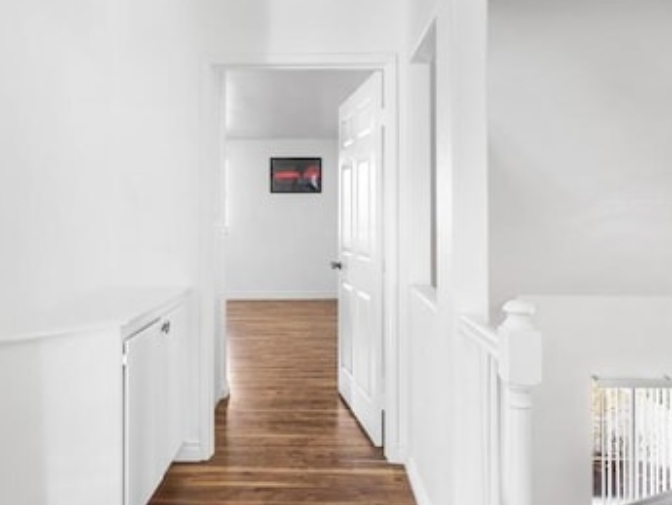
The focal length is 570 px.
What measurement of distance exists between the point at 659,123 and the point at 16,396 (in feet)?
8.67

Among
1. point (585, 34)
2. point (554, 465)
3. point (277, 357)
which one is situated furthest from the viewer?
point (277, 357)

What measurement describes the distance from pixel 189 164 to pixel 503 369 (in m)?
1.95

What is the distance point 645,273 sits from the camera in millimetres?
3491

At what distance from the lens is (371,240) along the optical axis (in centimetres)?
309

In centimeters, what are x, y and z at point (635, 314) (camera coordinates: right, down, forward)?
(191, 39, 381)

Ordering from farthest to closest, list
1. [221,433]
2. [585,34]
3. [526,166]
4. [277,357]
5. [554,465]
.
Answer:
[277,357] → [554,465] → [221,433] → [526,166] → [585,34]

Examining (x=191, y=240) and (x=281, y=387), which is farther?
(x=281, y=387)

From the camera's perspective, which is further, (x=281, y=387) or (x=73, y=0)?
(x=281, y=387)

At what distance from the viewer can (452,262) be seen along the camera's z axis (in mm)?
1839

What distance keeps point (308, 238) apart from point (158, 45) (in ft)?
17.6

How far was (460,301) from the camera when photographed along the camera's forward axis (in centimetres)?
184

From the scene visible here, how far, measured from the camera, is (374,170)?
9.73 feet

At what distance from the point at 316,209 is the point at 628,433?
16.3 feet

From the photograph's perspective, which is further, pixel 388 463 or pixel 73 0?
pixel 388 463

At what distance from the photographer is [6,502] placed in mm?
1712

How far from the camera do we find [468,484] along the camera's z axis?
1830mm

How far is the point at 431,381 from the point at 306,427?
1.24 m

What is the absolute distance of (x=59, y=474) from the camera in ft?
6.00

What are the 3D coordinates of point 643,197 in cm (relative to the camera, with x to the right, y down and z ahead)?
(148, -27, 284)

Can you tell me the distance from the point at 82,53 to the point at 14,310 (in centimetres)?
125

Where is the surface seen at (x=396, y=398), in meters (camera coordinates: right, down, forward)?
(0.29, 0.71, 2.90)

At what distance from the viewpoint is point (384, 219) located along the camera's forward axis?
2892 mm
